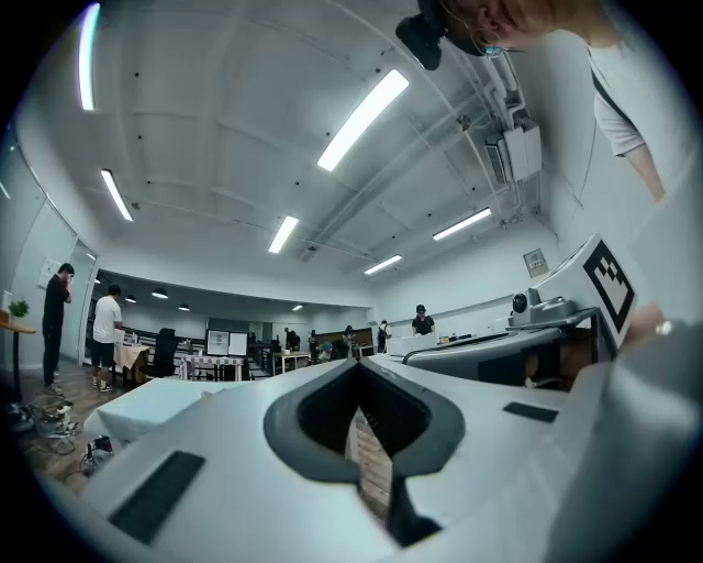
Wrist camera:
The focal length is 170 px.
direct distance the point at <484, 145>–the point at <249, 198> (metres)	4.12
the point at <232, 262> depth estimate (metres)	3.50
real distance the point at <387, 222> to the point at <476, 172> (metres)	2.04
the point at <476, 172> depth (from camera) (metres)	2.23
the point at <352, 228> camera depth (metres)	3.72
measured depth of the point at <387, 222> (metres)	3.57
